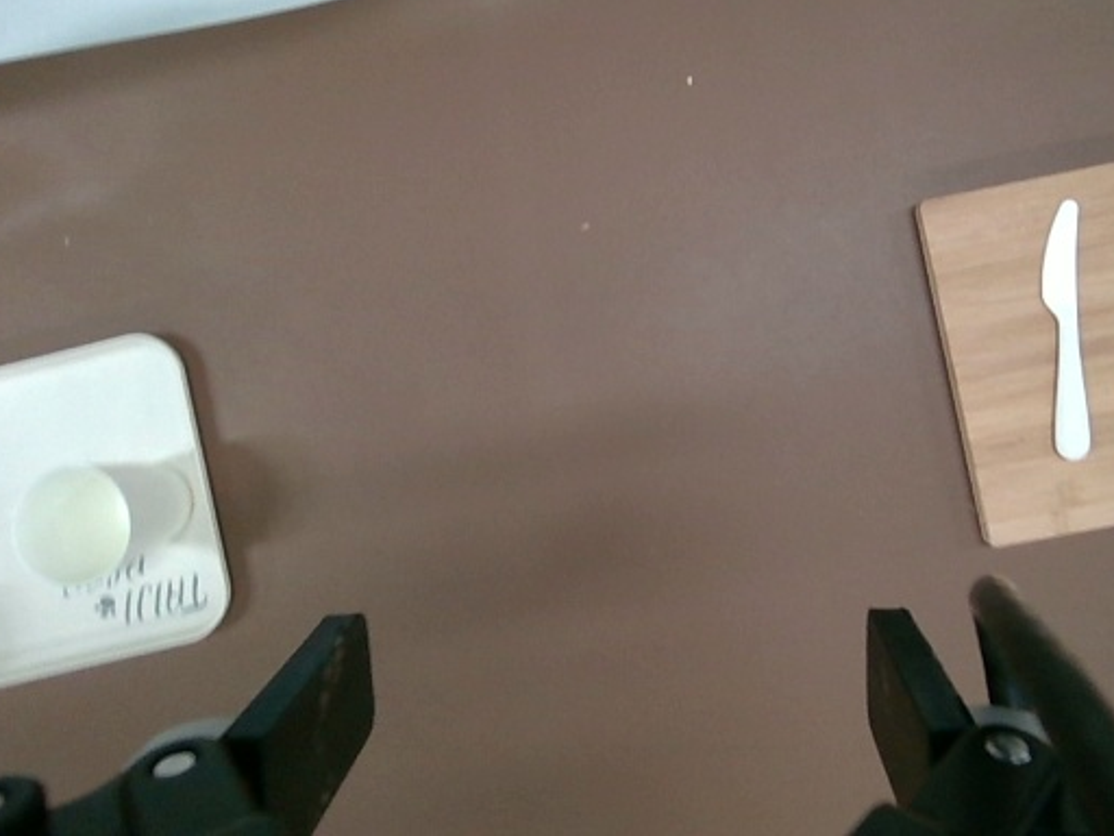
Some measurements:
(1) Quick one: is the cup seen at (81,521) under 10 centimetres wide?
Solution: Yep
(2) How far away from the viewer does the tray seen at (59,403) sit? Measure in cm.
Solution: Somewhere near 60.4 centimetres.
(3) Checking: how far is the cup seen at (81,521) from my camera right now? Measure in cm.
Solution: Around 53.4 centimetres.
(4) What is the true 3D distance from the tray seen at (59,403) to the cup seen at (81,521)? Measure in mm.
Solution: I get 118 millimetres.
